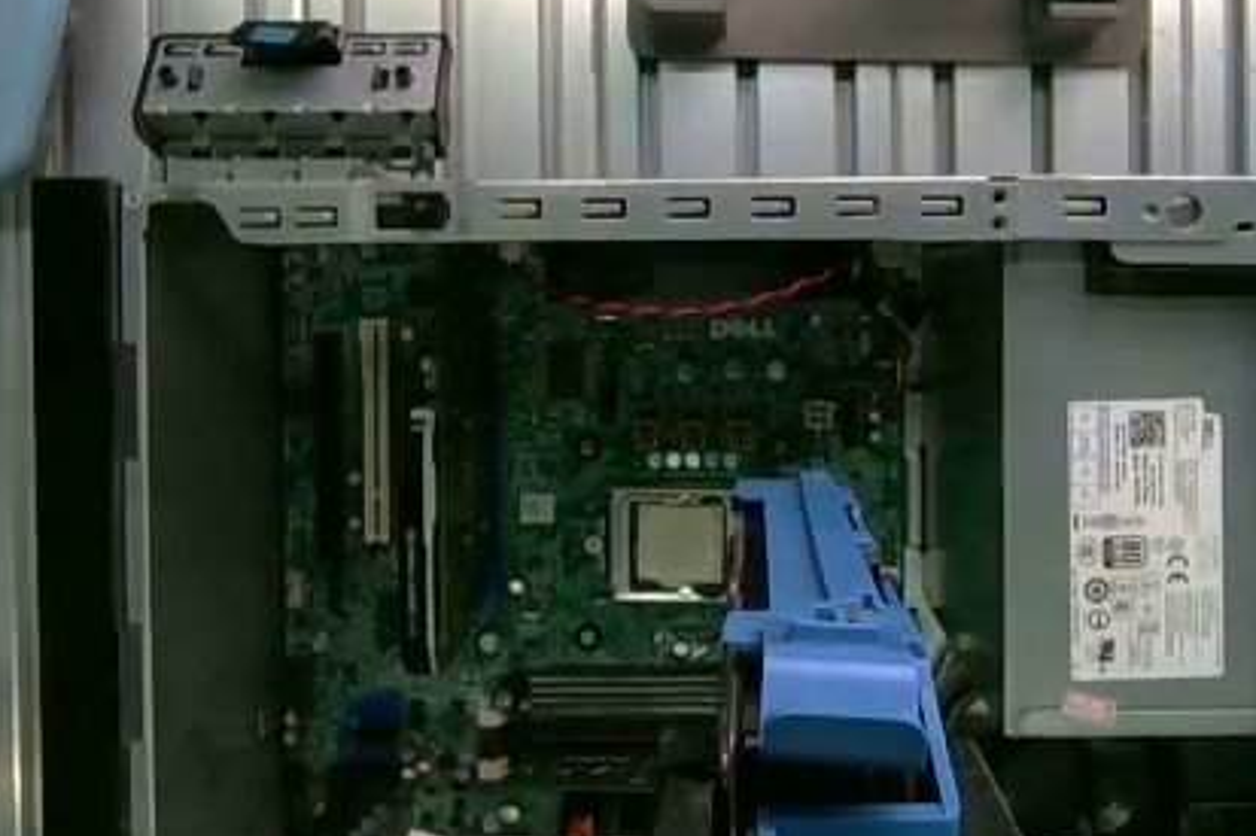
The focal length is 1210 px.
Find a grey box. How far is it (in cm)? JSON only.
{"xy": [1148, 475], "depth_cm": 33.1}
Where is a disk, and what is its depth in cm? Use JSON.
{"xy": [837, 746], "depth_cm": 12.5}
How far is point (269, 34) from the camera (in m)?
0.342
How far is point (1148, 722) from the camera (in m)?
0.332
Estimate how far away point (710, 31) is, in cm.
46.2
